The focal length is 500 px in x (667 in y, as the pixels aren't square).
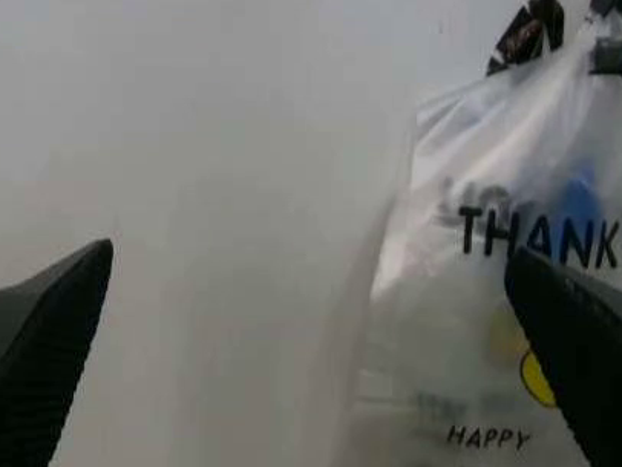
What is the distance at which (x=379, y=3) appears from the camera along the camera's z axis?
0.425 meters

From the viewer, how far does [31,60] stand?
0.406 m

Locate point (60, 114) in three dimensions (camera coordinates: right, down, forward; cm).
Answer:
(-21.8, -7.8, 41.9)

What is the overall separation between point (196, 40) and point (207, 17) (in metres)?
0.017

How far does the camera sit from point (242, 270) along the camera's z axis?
470mm

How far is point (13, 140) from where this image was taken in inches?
16.53

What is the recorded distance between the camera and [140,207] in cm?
44.6

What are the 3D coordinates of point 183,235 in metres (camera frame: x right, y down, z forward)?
(-0.119, 0.001, 0.456)

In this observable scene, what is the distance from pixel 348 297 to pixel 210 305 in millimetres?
134

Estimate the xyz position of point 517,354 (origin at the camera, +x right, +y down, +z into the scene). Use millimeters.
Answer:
(175, 78, 440)

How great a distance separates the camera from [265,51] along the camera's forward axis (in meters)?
0.425

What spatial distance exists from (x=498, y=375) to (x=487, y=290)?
0.058 m

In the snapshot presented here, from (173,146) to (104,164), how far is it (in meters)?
0.064

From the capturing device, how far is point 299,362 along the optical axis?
500 millimetres

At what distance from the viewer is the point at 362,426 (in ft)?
1.509

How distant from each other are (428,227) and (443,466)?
16.1 cm

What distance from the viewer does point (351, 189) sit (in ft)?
1.514

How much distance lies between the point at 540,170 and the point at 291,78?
0.699 ft
